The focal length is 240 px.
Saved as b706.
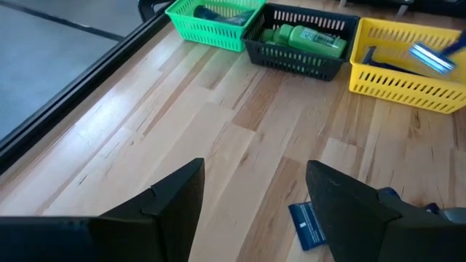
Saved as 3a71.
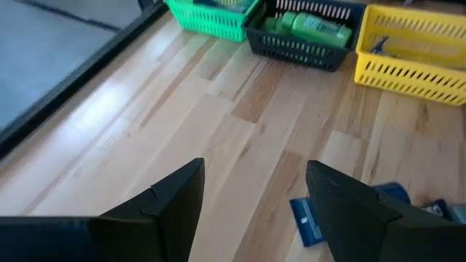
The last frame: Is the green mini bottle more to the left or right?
right
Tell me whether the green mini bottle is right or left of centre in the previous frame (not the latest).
right
